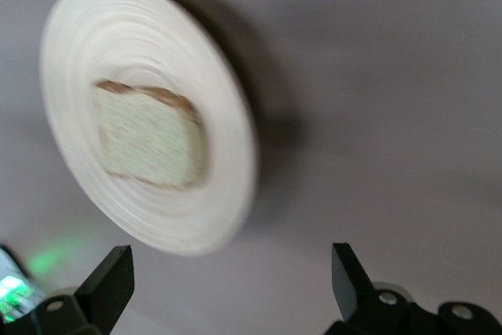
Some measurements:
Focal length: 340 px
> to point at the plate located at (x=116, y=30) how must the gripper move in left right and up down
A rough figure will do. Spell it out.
left twelve centimetres, up fourteen centimetres
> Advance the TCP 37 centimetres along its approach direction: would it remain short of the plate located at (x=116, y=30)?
nope
